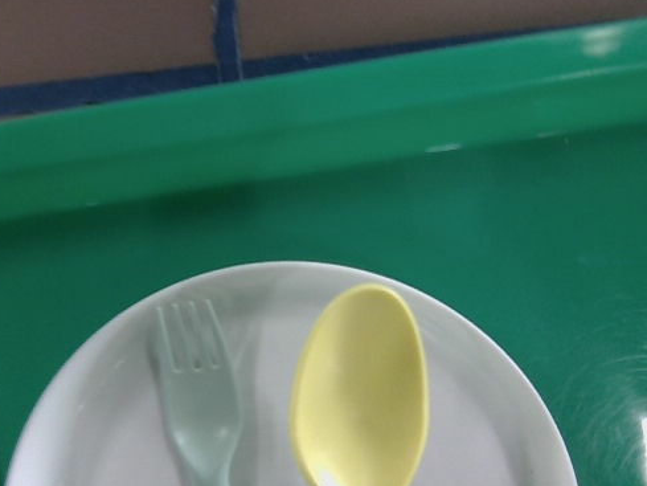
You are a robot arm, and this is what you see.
(1) Compute the depth of the yellow spoon @ column 359, row 407 in camera coordinates.
Solution: That's 156 mm.
(2) Between the yellow spoon @ column 359, row 407 and the pale grey-green fork @ column 203, row 428, what's the distance?
Solution: That's roughly 68 mm.
(3) The pale grey-green fork @ column 203, row 428 — depth?
Solution: 199 mm from the camera.
(4) Tell me how far into the scene point column 580, row 130 sits, measured from the camera.
Solution: Approximately 211 mm.
